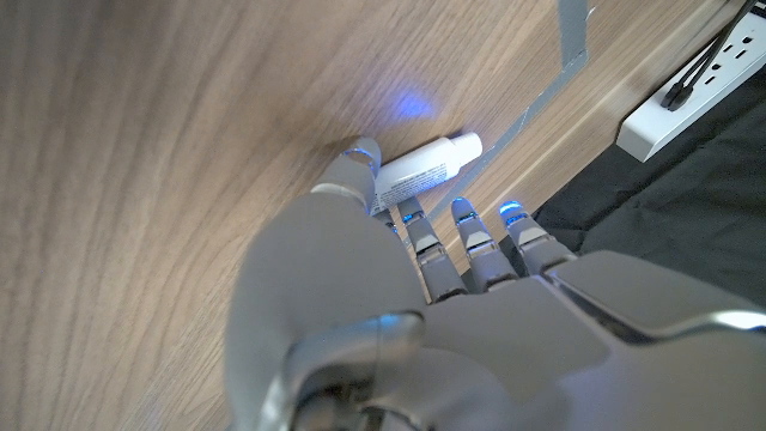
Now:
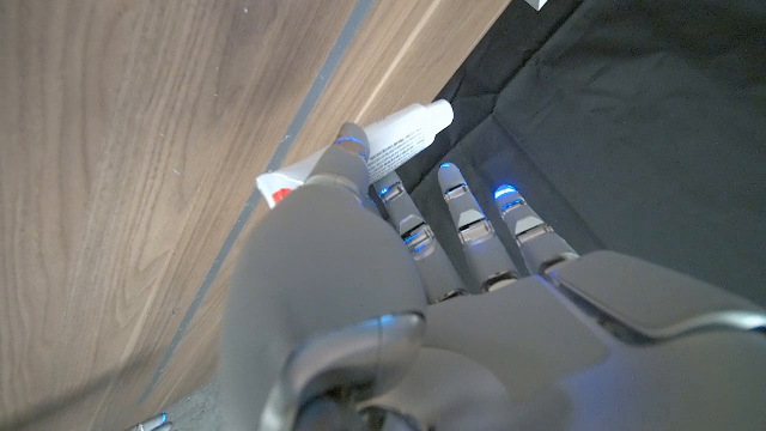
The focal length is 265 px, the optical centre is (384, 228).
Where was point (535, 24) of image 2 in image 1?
[633, 167]
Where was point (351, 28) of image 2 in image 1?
[445, 202]
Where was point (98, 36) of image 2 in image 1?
[205, 261]
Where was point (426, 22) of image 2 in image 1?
[520, 182]
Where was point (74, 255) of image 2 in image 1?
[126, 417]
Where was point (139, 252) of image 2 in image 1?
[189, 401]
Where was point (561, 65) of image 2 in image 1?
[671, 212]
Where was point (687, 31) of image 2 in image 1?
out of view
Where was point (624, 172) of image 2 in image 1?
out of view
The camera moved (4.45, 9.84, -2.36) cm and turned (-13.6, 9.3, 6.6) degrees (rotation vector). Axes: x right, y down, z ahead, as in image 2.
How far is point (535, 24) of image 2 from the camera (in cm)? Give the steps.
Match in image 1: (633, 167)
Lens distortion: small, but non-square pixels can throw off triangulation
Estimated depth ≈ 48.9 cm
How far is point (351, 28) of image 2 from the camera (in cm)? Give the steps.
Match in image 1: (445, 202)
Lens distortion: small, but non-square pixels can throw off triangulation
Estimated depth ≈ 26.4 cm
